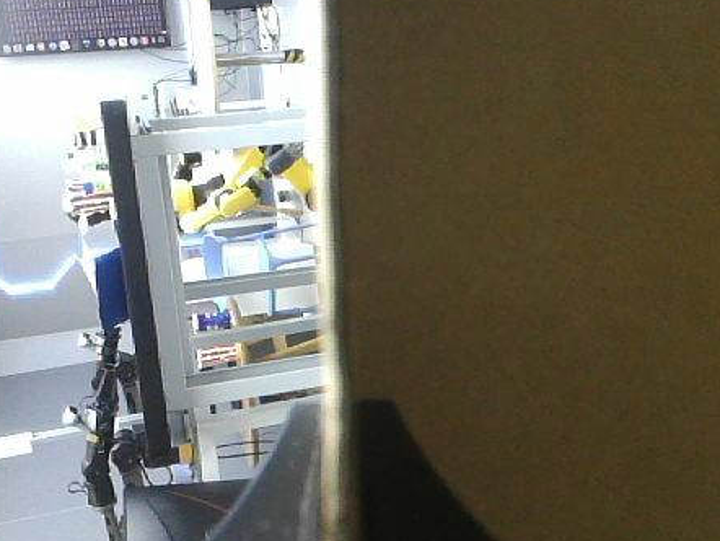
i need the depth for the spot at pixel (x=279, y=237)
No need to be exact. 4.5 metres.
distance the spot at pixel (x=279, y=237) and the spot at pixel (x=54, y=377)
No need to be exact. 1.9 metres.
Let me know the depth of the spot at pixel (x=54, y=377). No need to be exact. 5.2 metres.
Not the pixel distance, the real one: how far is the spot at pixel (x=39, y=246) from the spot at pixel (x=67, y=62)? No need to be exact. 1.2 metres.
What depth would a depth sensor at the camera report for the spot at pixel (x=67, y=62)? No need to be exact. 5.1 metres.
i need the depth for the spot at pixel (x=48, y=33)
No need to be exact. 5.0 metres.
Depth to the spot at pixel (x=39, y=246), please. No need to be exact. 5.3 metres.
